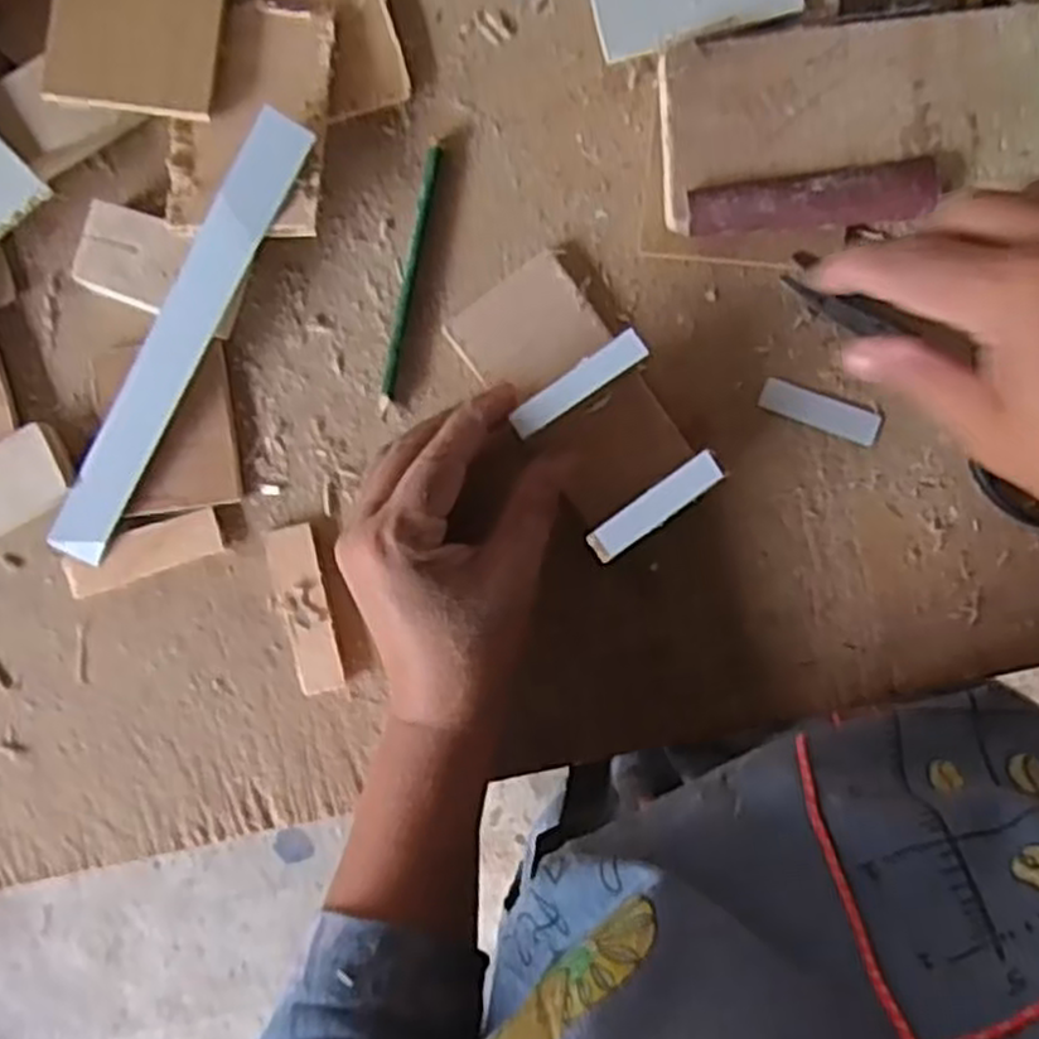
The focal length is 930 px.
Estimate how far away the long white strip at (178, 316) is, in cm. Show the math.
Opposite edges: (290, 121), (66, 557)
True size across the line of sight ≈ 21.2 cm
Apparent size = √((290 − 66)² + (557 − 121)²) = 490 px
Depth = focal length × true size / apparent size = 930 × 21.2 / 490 = 40.2 cm
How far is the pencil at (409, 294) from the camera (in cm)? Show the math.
Opposite edges: (435, 142), (383, 411)
True size across the line of sight ≈ 11.9 cm
Apparent size = √((435 − 383)² + (411 − 142)²) = 274 px
Depth = focal length × true size / apparent size = 930 × 11.9 / 274 = 40.4 cm
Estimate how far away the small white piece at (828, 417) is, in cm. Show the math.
Opposite edges: (760, 393), (880, 431)
True size across the line of sight ≈ 5.4 cm
Apparent size = √((880 − 760)² + (431 − 393)²) = 126 px
Depth = focal length × true size / apparent size = 930 × 5.4 / 126 = 39.9 cm
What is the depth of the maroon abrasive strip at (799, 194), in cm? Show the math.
Opposite edges: (687, 221), (943, 185)
True size across the line of sight ≈ 10.1 cm
Apparent size = √((943 − 687)² + (221 − 185)²) = 259 px
Depth = focal length × true size / apparent size = 930 × 10.1 / 259 = 36.3 cm
